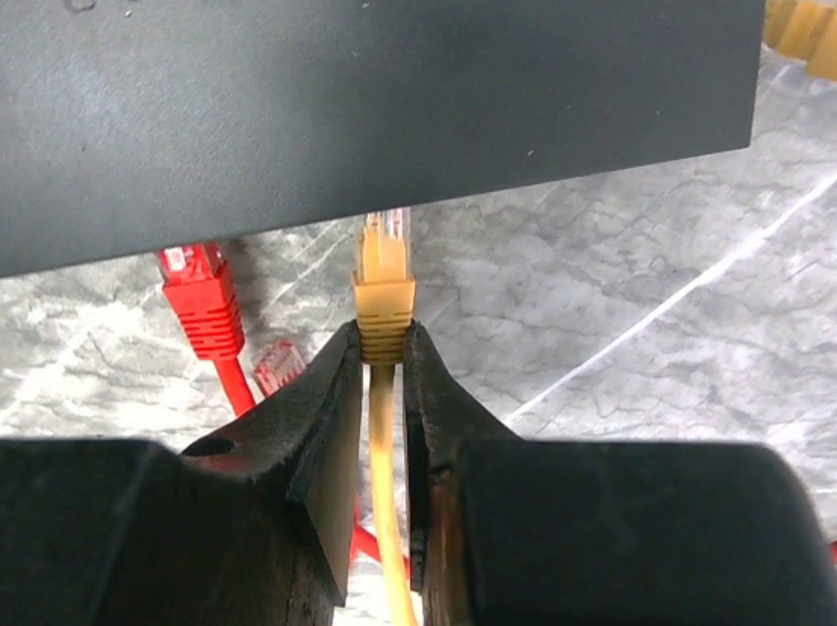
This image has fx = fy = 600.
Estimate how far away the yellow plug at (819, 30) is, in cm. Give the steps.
Actual size ≈ 1.2 cm
Opposite edges: (819, 76), (820, 4)
Size in pixels = sqrt((820 - 819)^2 + (76 - 4)^2) = 72 px
Distance from the camera = focal length * actual size / size in pixels = 600 * 1.2 / 72 = 10.0 cm
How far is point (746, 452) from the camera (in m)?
0.035
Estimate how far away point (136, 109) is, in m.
0.103
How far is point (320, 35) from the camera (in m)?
0.099
